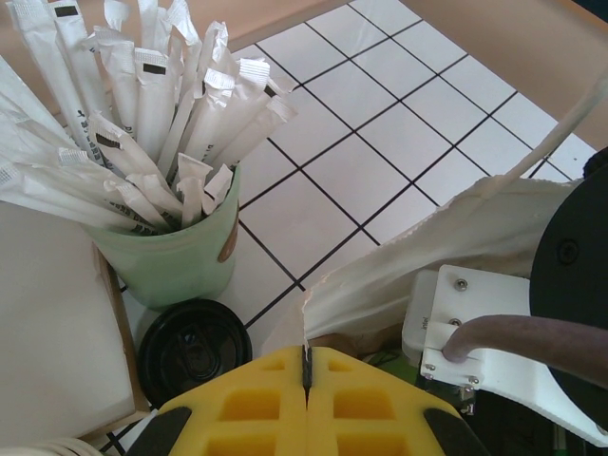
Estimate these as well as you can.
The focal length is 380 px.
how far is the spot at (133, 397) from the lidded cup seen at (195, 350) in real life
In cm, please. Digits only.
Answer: 5.9
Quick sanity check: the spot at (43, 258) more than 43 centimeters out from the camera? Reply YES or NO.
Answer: NO
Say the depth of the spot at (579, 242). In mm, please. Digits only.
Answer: 86
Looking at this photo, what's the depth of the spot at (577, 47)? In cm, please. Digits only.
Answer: 56.0
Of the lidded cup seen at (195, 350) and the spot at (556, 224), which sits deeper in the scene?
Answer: lidded cup seen at (195, 350)
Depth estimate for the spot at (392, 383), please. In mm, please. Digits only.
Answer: 73
